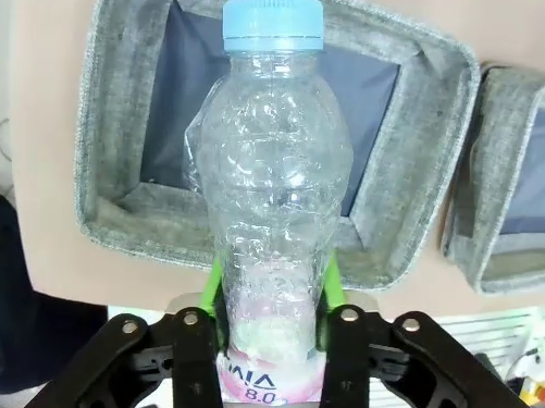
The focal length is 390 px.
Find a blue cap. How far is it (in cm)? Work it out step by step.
Pixel: (260, 23)
Edges: (223, 22), (323, 22)
Apparent size = 323 - 223 = 100 px
Real size ≈ 2.8 cm
Depth = focal length × real size / apparent size = 390 × 2.8 / 100 = 10.9 cm
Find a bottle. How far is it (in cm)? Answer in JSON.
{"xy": [274, 153], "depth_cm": 10.4}
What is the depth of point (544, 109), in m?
0.350
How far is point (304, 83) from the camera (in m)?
0.106
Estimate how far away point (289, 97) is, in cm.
10.4
